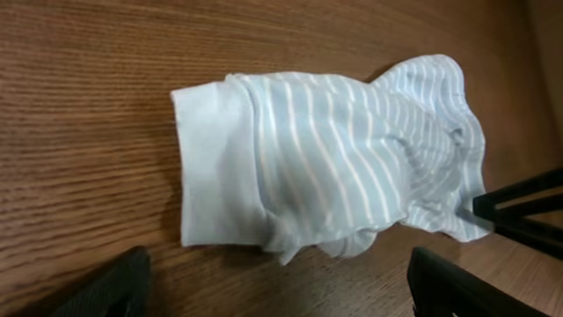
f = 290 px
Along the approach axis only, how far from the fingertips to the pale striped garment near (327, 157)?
About 48mm
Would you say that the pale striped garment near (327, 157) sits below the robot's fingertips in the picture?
No
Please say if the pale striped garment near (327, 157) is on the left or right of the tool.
Right
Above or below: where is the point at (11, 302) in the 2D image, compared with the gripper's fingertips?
Below
